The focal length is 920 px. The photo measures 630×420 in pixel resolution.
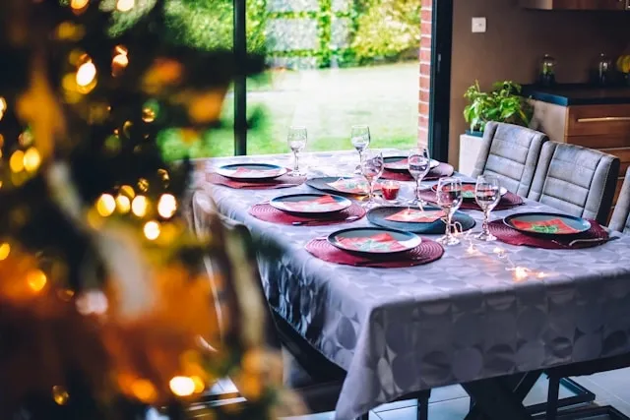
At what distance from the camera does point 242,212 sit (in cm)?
270

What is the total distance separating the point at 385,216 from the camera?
8.69 ft

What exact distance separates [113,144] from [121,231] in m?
0.08

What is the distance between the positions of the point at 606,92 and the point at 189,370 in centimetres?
466

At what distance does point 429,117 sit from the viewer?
206 inches

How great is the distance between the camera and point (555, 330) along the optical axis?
2.11 meters

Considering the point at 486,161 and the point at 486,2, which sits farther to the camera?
the point at 486,2

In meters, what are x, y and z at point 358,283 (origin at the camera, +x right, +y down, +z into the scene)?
(0.10, 0.16, 2.06)

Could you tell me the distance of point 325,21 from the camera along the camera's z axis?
4.93m

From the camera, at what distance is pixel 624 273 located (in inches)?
85.5

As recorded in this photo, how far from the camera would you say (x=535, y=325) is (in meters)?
2.08

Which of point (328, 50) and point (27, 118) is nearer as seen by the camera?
point (27, 118)

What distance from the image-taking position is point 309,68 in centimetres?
496

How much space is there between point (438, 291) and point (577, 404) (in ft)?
4.48

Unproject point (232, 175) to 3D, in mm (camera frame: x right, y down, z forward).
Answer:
(-277, -116, 3107)

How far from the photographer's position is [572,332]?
2125 mm

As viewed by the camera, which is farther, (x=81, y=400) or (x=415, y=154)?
(x=415, y=154)

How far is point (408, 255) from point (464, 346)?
331 mm

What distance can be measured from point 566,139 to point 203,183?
4.24 meters

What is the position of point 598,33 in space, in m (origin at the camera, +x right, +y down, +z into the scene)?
(1.66, -1.04, 5.41)

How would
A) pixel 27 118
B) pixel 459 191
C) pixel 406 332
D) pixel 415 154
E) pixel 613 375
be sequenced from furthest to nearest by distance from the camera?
1. pixel 613 375
2. pixel 415 154
3. pixel 459 191
4. pixel 406 332
5. pixel 27 118

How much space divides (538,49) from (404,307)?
370cm

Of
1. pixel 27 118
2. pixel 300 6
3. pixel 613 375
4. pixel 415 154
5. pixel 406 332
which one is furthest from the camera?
pixel 300 6
